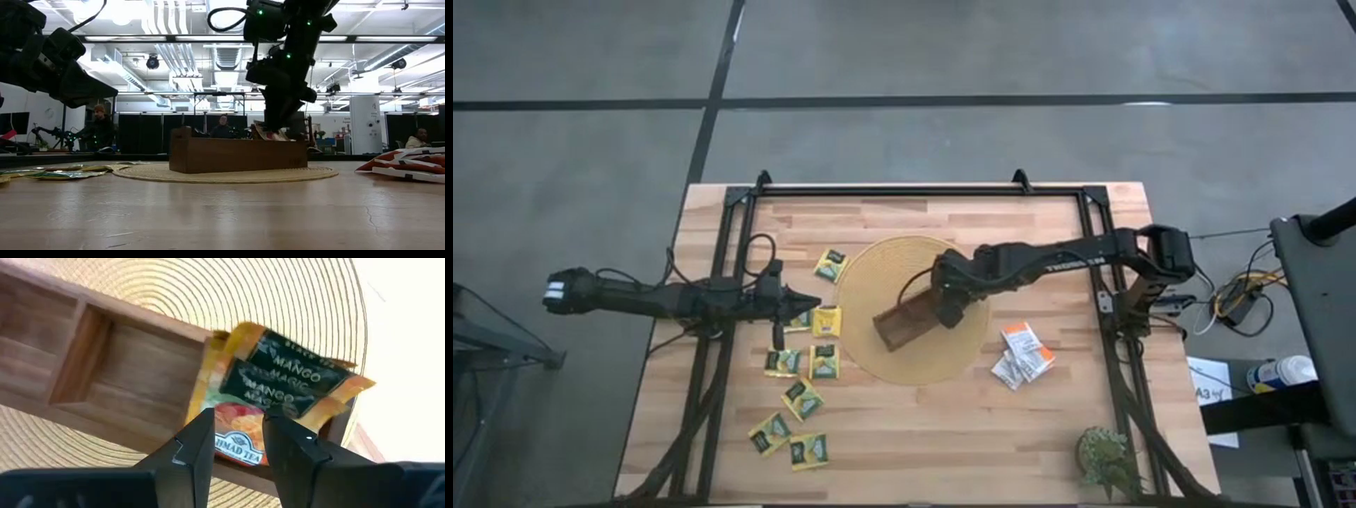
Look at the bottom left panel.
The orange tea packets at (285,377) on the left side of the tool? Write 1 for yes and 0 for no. 0
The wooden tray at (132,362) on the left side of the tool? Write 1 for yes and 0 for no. 1
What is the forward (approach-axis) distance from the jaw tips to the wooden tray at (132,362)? 8.3 centimetres
